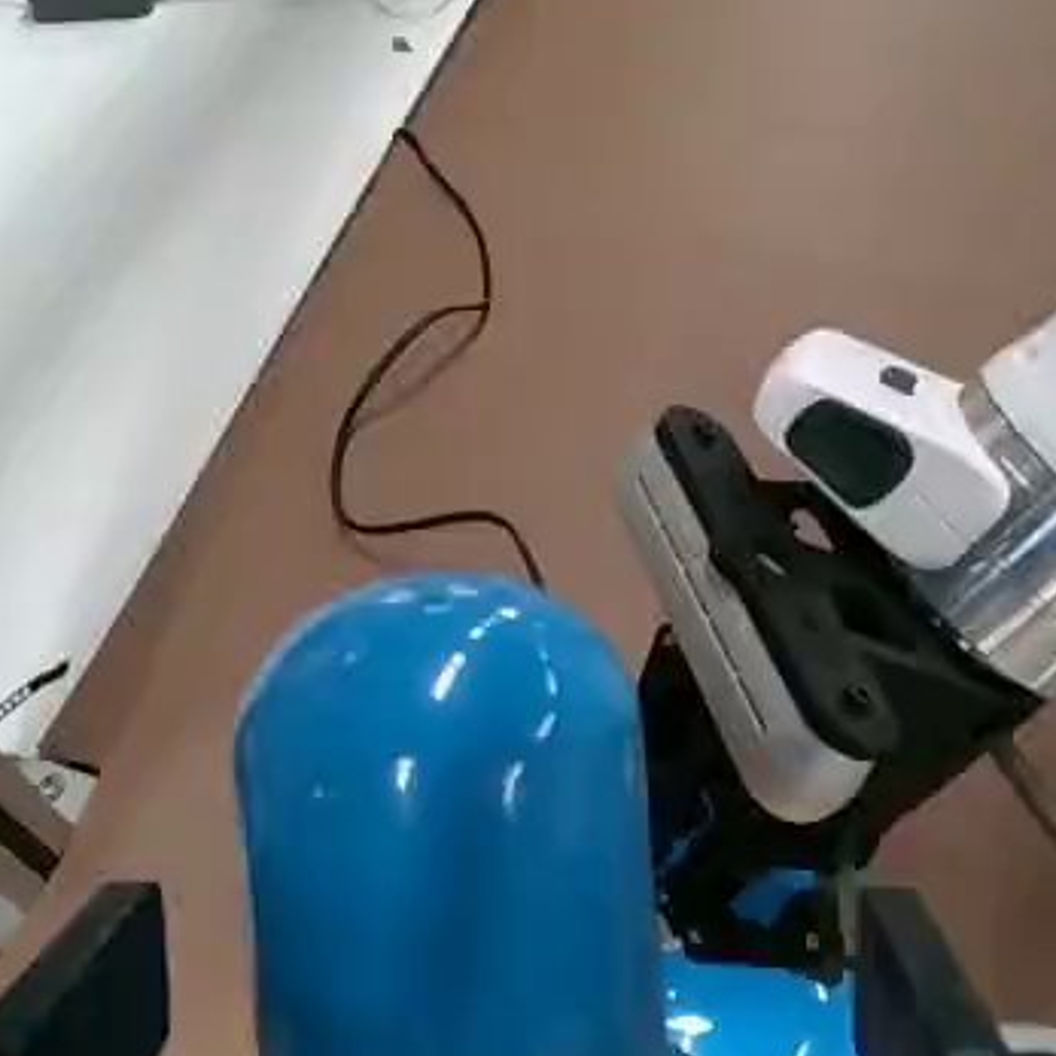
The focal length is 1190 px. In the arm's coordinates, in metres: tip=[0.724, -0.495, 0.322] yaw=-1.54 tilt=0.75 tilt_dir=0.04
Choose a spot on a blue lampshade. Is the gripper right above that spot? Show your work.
Blue lampshade: at (454, 841)
Spot straight below the gripper: (518, 904)
Gap right in the picture ≈ -0.006 m
Gap up in the picture ≈ -0.001 m
Picture right, in the arm's axes = (cos(yaw), sin(yaw)) = (cos(-1.54), sin(-1.54)) = (0.031, -1.000)
Picture up, in the arm's axes = (-sin(yaw), cos(yaw)) = (1.000, 0.031)
Move = gap right · picture right + gap up · picture up = -0.006 · (0.031, -1.000) + (-0.001) · (1.000, 0.031) = (-0.001, 0.006) m
New position = tip + move = (0.724, -0.495) + (-0.001, 0.006) = (0.723, -0.489) m
Length of the move = √((-0.001)² + 0.006²) = 0.006 m
Lined up (within 0.02 m)? 0.006 < 0.02, so yes
